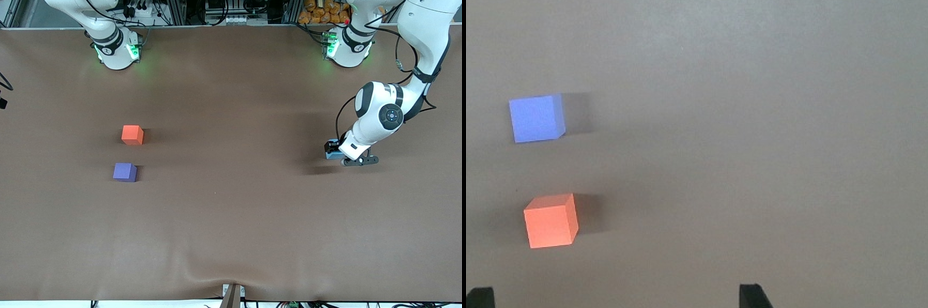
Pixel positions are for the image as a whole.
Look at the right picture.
**Question:** I need the offset from my fingertips to the purple block @ (x=536, y=117) along my own left/right, up/down and forward/back axes. (Unit: millimeters)
**Answer:** The purple block @ (x=536, y=117) is 134 millimetres to the left, 45 millimetres up and 410 millimetres forward.

